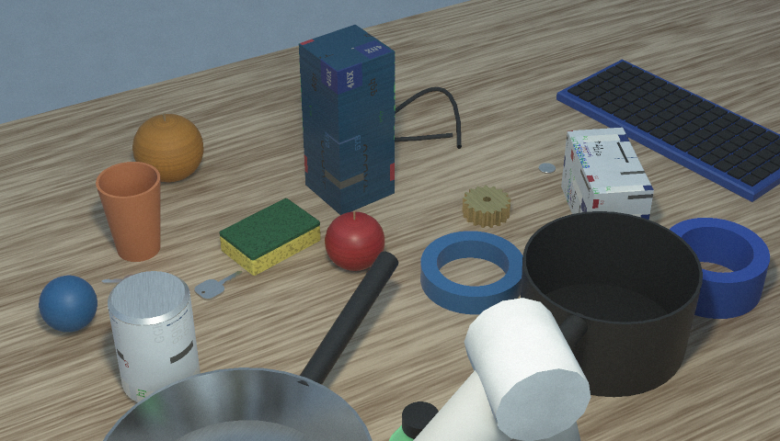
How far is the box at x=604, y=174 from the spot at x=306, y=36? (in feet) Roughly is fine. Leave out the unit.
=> 6
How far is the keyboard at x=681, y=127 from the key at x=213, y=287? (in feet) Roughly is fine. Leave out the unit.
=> 2
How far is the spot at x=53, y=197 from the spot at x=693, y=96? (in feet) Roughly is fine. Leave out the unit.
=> 3
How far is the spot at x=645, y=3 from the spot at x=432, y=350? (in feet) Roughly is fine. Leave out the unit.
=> 3
